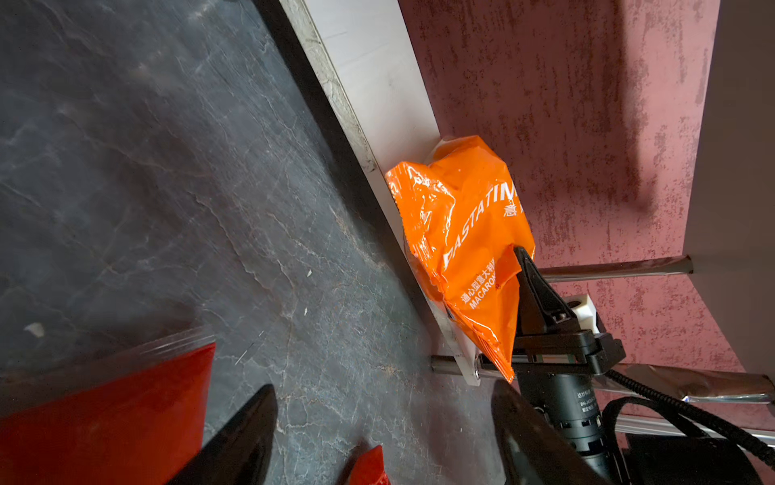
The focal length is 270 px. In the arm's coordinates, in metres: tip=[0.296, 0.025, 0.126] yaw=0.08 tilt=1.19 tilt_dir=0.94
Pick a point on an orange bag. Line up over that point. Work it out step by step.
Orange bag: pixel (464, 219)
Where the gripper would land: (200, 375)
Gap right in the image ≈ 0.129 m
Gap up in the image ≈ 0.106 m
Image right, in the arm's axes = (cos(yaw), sin(yaw)) = (cos(0.08), sin(0.08)) = (0.997, 0.080)
Image up, in the arm's axes = (-sin(yaw), cos(yaw)) = (-0.080, 0.997)
Move = gap right × image right + gap up × image up = 0.129 × (0.997, 0.080) + 0.106 × (-0.080, 0.997) = (0.120, 0.116) m
New position = tip + move = (0.296, 0.025) + (0.120, 0.116) = (0.416, 0.141) m
Distance to move = √(0.120² + 0.116²) = 0.167 m
Lined up before the move (within 0.02 m)? 0.167 ≥ 0.02, so no
